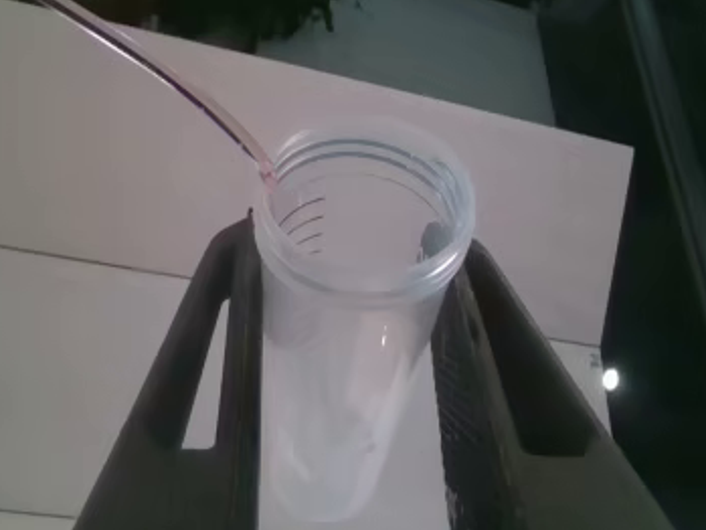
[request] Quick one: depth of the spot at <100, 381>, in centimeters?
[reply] approximately 96.6 centimeters
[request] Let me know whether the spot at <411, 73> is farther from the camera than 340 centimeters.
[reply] yes
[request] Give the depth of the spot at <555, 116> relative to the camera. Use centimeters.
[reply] approximately 459.4 centimeters
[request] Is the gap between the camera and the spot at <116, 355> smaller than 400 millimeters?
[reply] no
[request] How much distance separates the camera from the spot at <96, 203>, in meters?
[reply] approximately 1.042 meters
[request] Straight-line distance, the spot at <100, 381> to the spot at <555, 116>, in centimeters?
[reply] approximately 419.2 centimeters
